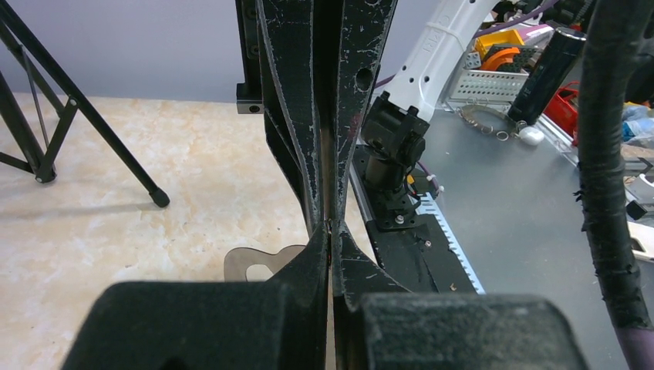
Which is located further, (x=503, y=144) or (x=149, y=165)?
(x=503, y=144)

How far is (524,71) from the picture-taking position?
0.877 m

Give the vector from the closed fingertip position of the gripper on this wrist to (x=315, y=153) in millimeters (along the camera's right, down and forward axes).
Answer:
(-7, -33, -6)

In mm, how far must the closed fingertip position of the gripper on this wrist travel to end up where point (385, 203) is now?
374

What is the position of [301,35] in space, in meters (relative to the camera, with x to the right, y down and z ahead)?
(-0.012, -0.056, 0.125)

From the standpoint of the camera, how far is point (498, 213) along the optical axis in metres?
0.559

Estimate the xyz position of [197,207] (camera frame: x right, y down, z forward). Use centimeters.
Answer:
(-18.8, 3.2, 46.2)

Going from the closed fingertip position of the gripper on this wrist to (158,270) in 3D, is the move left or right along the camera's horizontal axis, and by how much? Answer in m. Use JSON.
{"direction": "left", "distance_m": 0.203}

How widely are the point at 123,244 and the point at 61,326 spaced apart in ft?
0.335

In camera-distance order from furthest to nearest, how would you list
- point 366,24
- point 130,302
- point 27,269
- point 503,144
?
1. point 503,144
2. point 27,269
3. point 366,24
4. point 130,302

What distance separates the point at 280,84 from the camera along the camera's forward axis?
0.438ft

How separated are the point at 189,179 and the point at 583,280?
1.967 ft

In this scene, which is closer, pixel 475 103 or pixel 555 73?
pixel 555 73

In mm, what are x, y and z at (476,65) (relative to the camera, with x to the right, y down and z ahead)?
(332, -276, 763)

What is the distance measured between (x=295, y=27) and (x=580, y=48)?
0.818 metres

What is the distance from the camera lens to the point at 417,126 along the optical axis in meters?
0.438

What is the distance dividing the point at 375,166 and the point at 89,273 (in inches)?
15.23

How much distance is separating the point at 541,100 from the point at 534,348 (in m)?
0.904

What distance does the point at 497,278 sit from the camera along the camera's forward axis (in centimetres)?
45.7

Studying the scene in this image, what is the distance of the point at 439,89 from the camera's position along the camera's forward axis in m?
0.437

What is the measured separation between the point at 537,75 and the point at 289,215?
0.668 metres

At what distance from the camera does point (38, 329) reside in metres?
0.321

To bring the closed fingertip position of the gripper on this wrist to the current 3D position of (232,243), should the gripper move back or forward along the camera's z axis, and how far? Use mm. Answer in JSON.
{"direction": "forward", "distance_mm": 280}

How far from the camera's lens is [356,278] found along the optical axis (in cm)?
8.4

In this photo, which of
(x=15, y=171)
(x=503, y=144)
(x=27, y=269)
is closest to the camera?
(x=27, y=269)

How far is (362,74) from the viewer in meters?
0.134

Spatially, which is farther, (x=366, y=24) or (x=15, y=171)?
(x=15, y=171)
